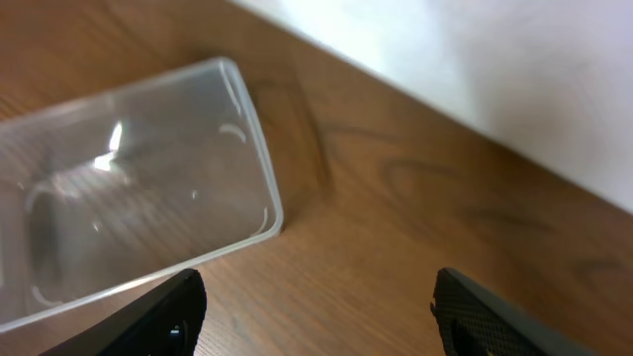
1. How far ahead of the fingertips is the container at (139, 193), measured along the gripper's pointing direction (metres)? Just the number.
0.273
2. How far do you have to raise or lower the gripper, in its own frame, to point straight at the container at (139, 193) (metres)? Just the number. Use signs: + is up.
-0.110
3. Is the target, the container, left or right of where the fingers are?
left
